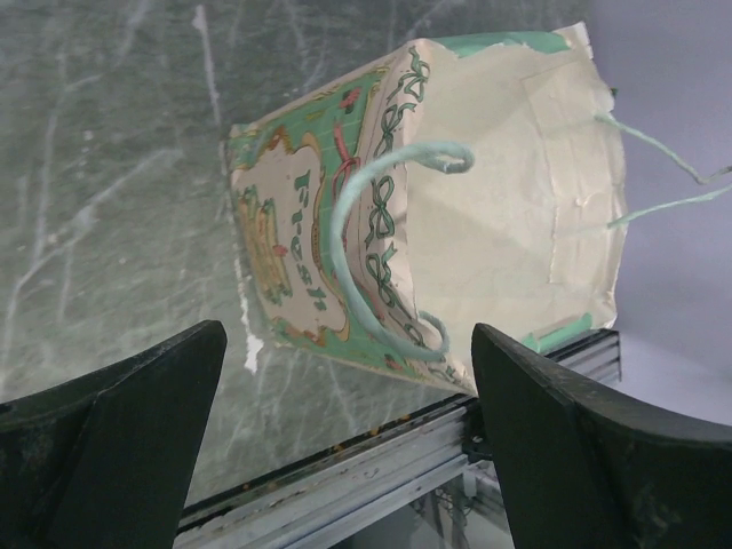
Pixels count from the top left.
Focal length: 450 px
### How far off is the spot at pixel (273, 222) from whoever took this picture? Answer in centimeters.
31.9 cm

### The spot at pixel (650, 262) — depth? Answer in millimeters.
725 mm

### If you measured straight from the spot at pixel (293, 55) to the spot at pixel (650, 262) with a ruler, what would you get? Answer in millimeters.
642 mm

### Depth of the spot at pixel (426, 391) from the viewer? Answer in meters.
0.547 m

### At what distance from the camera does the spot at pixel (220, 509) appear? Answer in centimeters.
41.6 cm

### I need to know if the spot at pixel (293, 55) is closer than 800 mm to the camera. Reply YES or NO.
YES

